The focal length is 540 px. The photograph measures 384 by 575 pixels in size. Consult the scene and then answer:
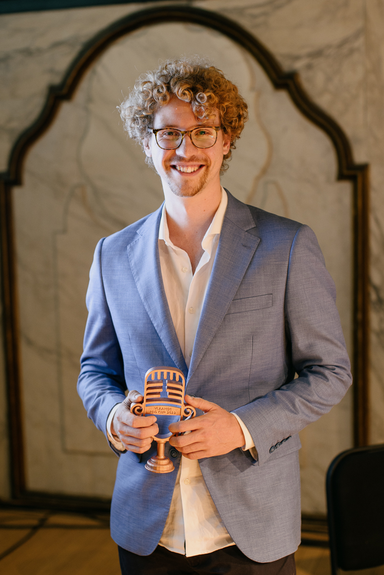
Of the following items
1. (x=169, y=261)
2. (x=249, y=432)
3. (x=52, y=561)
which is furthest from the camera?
(x=52, y=561)

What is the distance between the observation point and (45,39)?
326 cm

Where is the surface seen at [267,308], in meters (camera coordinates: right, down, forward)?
(0.20, 0.05, 1.42)

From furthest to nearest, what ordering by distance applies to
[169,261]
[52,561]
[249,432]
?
1. [52,561]
2. [169,261]
3. [249,432]

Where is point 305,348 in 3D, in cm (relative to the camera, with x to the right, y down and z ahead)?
(30, 16, 143)

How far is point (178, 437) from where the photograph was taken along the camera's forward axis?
1.25 metres

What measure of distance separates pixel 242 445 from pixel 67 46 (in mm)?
2772

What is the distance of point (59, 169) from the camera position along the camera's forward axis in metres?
3.33

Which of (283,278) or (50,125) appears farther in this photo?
(50,125)

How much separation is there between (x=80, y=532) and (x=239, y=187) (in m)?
2.24

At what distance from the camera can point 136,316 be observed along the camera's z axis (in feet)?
5.01

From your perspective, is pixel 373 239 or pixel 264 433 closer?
pixel 264 433

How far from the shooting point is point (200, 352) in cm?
139

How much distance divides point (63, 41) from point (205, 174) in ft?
7.40

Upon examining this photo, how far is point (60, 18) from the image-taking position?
10.6 ft

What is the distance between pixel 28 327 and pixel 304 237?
2482mm

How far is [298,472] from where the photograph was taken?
152 centimetres

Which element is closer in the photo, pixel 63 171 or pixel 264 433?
pixel 264 433

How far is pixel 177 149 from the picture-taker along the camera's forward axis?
146cm

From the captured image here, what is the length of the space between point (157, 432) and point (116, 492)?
40 cm

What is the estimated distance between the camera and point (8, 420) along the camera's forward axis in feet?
11.7

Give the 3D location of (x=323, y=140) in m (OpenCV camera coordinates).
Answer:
(0.73, -0.81, 2.97)

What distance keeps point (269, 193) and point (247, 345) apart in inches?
70.7
